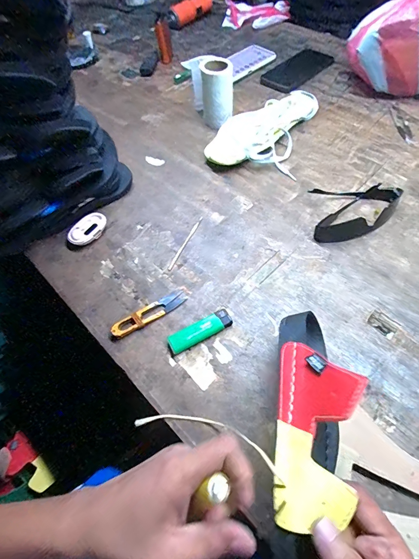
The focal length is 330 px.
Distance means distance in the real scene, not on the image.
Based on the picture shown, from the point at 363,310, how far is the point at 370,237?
11.8cm

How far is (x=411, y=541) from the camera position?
280 mm

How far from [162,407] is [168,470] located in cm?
13.4

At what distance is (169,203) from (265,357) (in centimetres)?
29.0

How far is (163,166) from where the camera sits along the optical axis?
0.583 metres

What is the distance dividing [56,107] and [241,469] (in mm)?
449

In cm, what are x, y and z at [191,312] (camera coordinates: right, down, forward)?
(-2.4, 4.3, 42.6)

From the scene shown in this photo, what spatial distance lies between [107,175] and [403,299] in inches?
17.63

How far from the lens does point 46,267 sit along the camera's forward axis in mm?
483

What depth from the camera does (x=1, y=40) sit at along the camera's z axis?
320 millimetres

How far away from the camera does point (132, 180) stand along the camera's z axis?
55.6 centimetres

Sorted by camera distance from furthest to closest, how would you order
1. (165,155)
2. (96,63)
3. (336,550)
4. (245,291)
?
(96,63) → (165,155) → (245,291) → (336,550)

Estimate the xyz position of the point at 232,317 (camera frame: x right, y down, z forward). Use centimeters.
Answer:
(3.0, 4.8, 41.6)

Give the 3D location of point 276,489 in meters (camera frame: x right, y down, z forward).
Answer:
(0.049, 0.153, 0.240)

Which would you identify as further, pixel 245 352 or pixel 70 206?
pixel 70 206

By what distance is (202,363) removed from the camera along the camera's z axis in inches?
15.37

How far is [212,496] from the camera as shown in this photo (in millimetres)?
219

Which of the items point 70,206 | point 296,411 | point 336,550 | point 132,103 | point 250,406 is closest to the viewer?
point 336,550

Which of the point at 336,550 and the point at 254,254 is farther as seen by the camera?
the point at 254,254

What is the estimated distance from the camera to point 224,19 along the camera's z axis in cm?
84.6

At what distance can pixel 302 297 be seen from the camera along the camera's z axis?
1.398ft

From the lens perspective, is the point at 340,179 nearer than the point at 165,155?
Yes

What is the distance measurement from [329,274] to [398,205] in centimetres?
16.8
